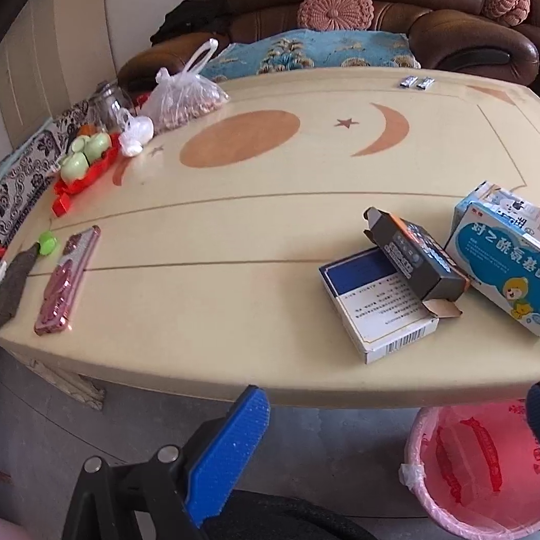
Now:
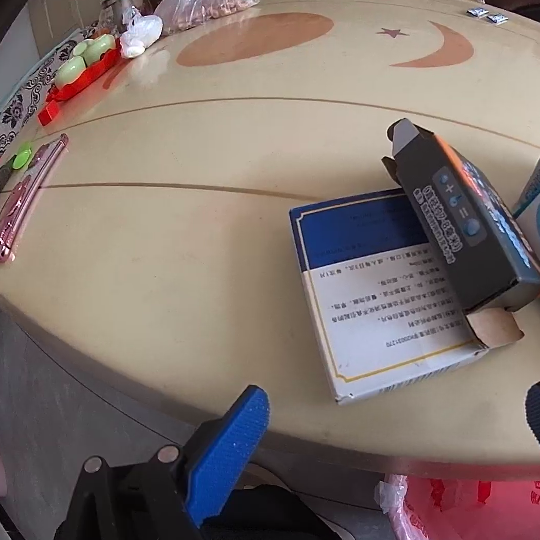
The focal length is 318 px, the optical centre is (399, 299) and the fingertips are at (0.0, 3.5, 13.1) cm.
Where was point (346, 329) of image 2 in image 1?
[364, 319]
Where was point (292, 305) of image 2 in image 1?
[329, 318]
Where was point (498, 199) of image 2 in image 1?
[432, 241]
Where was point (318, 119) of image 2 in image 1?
[314, 208]
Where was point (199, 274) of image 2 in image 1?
[266, 312]
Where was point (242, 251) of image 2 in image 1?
[292, 295]
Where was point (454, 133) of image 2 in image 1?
[406, 203]
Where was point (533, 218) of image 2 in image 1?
[454, 246]
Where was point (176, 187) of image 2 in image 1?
[227, 263]
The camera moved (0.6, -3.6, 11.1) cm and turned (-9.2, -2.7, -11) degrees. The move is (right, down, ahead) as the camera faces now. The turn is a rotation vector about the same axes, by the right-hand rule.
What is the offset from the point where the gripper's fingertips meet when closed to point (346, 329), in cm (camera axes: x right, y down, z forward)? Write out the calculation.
In image 1: (364, 319)
Lens distortion: small
With the camera's turn undone = (364, 319) rotated by (9.2, 2.7, 11) degrees = (381, 263)
Parallax in y = 263 - 329 = -66 px
Pixels from centre = 263 - 299 = -36 px
Depth = (focal length * move down - pixels from centre * move ahead) / parallax = (318 * (-3.6) - (-36) * 11.1) / (-66) = (-1144.8 - (-399.6)) / (-66) = -745.2 / (-66) = 11.3 cm
Right of the camera = (x - centre x) * depth / focal length = (346 - 399) * 11.3 / 318 = -1.9 cm
Down from the camera = (y - centre y) * depth / focal length = (329 - 299) * 11.3 / 318 = 1.1 cm
From the fingertips = (right, down, depth) - fingertips = (-1.9, 1.1, 11.3) - (0.0, 3.5, 13.1) = (-1.9, -2.4, -1.8) cm
Between the fingers? no
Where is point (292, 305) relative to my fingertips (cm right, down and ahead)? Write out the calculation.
In image 1: (329, 318)
Lens distortion: small
With the camera's turn undone = (329, 318) rotated by (9.2, 2.7, 11) degrees = (347, 255)
Parallax in x = 347 - 292 = 55 px
Pixels from centre = 347 - 399 = -52 px
Depth = (focal length * move right - pixels from centre * move ahead) / parallax = (318 * 0.6 - (-52) * 11.1) / 55 = (190.8 - (-577.2)) / 55 = 768 / 55 = 14.0 cm
Right of the camera ~ -4.9 cm
Down from the camera ~ 0.3 cm
From the fingertips = (right, down, depth) - fingertips = (-4.9, 0.3, 14.0) - (0.0, 3.5, 13.1) = (-4.9, -3.2, 0.9) cm
Between the fingers? no
